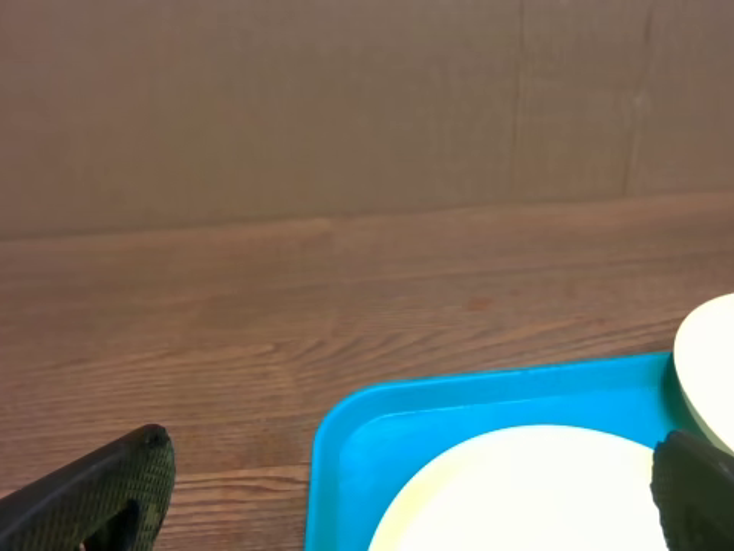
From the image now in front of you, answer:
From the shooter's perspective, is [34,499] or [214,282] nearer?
[34,499]

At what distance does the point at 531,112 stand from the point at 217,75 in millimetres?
359

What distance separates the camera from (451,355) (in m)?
0.374

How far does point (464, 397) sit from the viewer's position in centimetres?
32.5

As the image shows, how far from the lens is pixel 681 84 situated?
546 millimetres

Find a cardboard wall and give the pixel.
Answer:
(381, 106)

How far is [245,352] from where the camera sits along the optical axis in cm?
40.2

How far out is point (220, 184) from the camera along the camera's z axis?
0.626 meters

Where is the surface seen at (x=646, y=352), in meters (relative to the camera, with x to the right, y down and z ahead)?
(0.210, 0.058, 0.354)

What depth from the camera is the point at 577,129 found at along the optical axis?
575 mm

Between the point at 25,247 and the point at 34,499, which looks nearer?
the point at 34,499

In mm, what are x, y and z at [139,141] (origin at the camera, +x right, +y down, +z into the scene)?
(-263, -156, 605)

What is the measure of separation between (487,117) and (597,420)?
1.283 ft

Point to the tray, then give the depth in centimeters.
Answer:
(428, 421), 31.6 centimeters

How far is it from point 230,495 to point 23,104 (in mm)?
534

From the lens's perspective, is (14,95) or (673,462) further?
(14,95)

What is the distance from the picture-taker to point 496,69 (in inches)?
21.63

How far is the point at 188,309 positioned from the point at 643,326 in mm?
393

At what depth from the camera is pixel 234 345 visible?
1.359 ft
